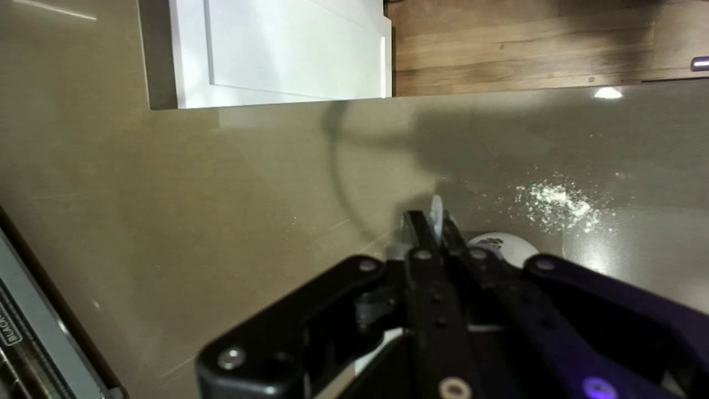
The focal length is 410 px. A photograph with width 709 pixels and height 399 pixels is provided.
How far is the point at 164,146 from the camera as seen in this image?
0.460 metres

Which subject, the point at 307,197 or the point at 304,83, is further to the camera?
the point at 304,83

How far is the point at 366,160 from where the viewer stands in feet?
1.169

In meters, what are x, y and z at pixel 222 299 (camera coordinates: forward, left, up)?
(0.464, 0.153, -0.114)

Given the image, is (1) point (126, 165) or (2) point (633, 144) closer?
(2) point (633, 144)

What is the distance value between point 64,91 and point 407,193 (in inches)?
18.64

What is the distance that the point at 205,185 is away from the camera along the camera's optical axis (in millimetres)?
445

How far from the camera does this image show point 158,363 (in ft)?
1.764

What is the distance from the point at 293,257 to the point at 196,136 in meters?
0.170

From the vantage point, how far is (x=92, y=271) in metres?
0.565

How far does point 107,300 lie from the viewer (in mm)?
564

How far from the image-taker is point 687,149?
0.848 ft

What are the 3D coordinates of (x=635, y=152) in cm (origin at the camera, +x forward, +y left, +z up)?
(27.1, -18.5, 3.2)

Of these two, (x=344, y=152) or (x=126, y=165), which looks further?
(x=126, y=165)

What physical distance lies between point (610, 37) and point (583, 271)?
115.7cm

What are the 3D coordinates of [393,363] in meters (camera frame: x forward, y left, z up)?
(0.086, -0.008, -0.034)

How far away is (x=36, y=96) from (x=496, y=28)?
1.061 m

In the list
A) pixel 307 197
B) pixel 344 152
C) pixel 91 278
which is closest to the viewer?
pixel 344 152

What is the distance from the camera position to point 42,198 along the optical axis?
588mm

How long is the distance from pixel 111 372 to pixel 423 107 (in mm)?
550

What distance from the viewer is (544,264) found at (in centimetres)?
12.0

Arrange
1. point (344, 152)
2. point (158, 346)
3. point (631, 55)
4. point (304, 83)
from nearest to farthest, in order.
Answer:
1. point (344, 152)
2. point (158, 346)
3. point (304, 83)
4. point (631, 55)

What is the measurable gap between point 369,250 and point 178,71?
0.327 m
